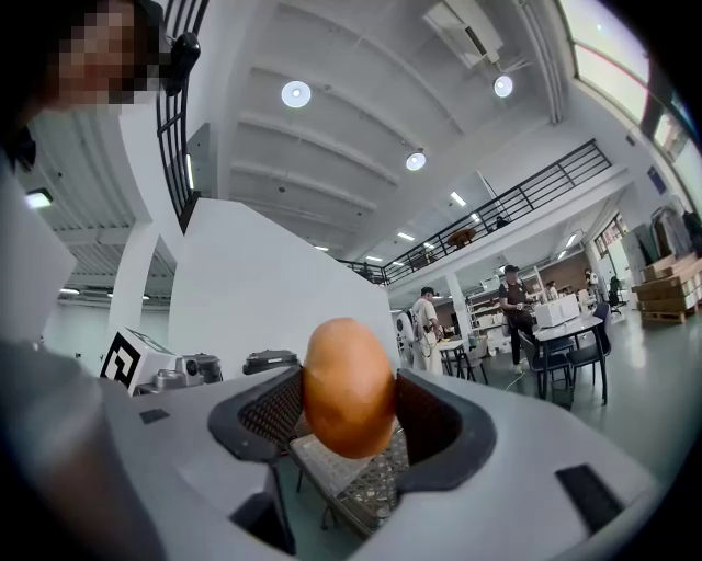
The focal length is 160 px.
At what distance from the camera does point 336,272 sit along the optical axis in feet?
9.544

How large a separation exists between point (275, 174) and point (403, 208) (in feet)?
13.251

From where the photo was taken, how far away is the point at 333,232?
6.569 metres

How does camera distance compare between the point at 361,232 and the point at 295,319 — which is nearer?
the point at 295,319

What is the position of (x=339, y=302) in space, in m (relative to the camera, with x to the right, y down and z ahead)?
(-0.215, 0.318, 2.747)

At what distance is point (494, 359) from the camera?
2615 millimetres

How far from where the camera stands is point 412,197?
4.811 meters

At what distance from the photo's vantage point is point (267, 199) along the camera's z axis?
14.887 ft

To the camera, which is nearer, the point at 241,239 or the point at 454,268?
the point at 241,239

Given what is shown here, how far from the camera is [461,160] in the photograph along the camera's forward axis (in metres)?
3.452

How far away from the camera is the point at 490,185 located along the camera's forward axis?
11.554ft

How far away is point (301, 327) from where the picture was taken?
2.222 metres

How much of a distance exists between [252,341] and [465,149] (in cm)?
631.8

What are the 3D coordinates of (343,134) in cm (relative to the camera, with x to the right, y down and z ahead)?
(-21.5, -382.0, 336.9)

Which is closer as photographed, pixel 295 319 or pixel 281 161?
pixel 295 319

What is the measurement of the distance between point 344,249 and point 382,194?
122.29 inches

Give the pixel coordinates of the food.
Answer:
(348, 385)

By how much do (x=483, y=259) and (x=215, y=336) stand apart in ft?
16.624
